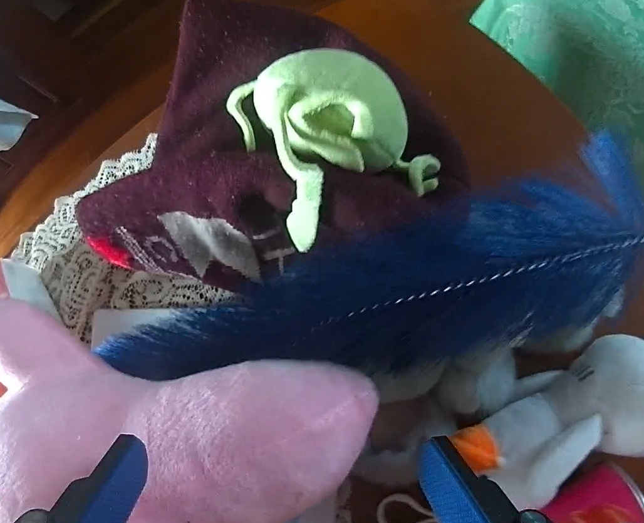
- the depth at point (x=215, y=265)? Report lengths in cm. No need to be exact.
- It's 18 cm away.
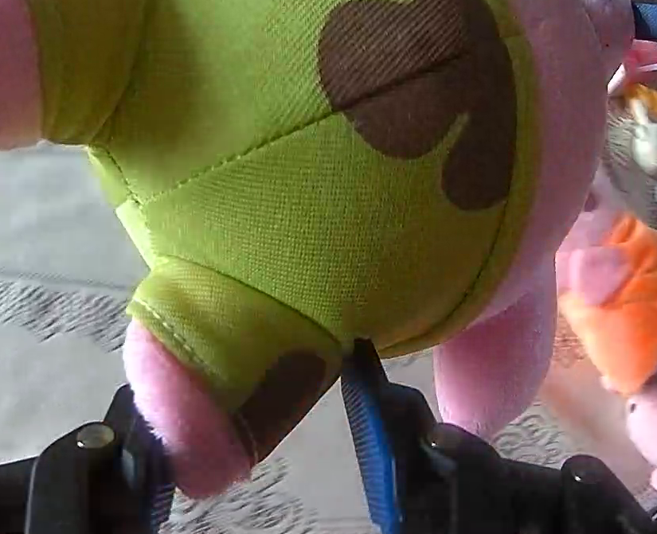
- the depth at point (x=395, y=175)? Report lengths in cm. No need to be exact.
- It's 9 cm away.
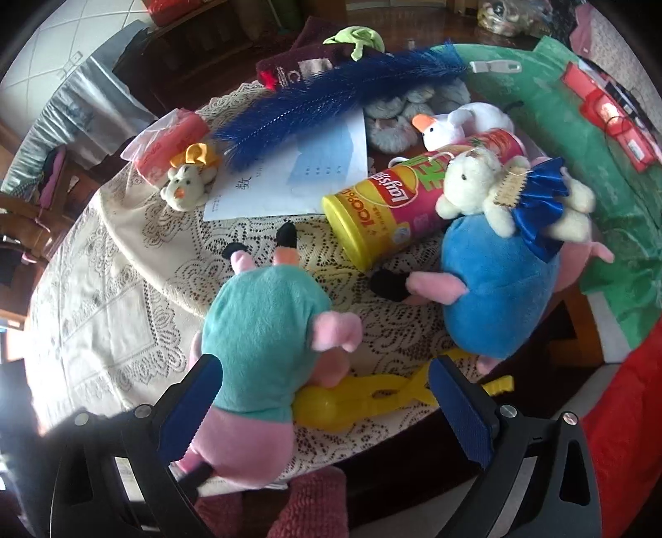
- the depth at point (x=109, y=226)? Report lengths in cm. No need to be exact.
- It's 27 cm away.
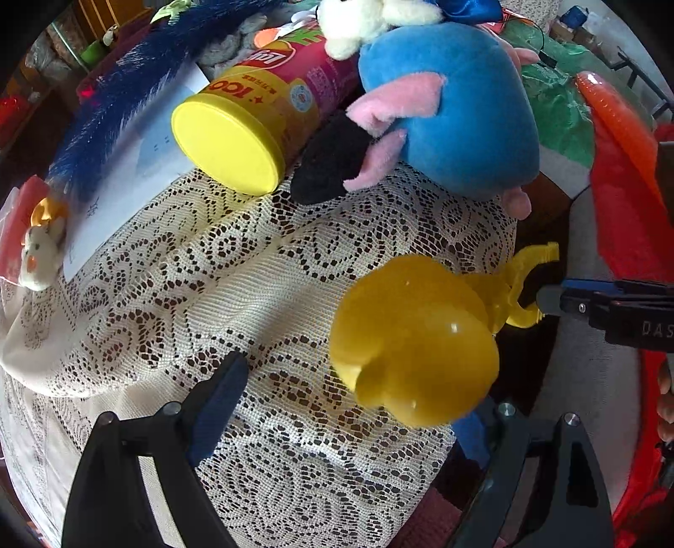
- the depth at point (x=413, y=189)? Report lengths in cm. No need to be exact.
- It's 14 cm away.
